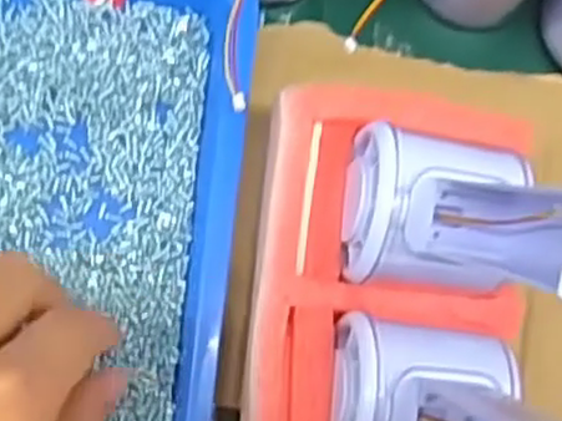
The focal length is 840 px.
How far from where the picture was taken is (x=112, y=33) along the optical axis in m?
0.341

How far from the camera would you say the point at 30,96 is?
331mm

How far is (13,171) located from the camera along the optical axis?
0.325 metres

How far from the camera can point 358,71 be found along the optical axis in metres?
0.353

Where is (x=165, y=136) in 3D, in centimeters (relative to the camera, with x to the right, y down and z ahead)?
(-4.6, -2.8, 33.8)

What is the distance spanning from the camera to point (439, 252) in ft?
0.923

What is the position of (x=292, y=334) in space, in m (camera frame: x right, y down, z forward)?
(0.004, 0.044, 0.293)

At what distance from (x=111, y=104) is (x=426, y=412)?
17.0cm

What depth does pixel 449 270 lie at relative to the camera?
0.931 ft

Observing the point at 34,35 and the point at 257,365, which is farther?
the point at 34,35

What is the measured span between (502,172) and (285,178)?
0.246 ft

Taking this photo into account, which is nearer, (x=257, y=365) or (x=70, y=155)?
(x=257, y=365)

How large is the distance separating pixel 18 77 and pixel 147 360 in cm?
12.0

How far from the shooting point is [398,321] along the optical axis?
0.302 metres

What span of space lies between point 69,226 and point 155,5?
0.095m

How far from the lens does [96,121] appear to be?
335 millimetres

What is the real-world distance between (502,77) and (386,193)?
0.119m

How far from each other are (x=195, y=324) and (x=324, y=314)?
0.172 ft

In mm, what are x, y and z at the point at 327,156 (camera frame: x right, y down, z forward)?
(16, -19, 311)

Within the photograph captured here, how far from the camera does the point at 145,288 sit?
32.3 cm
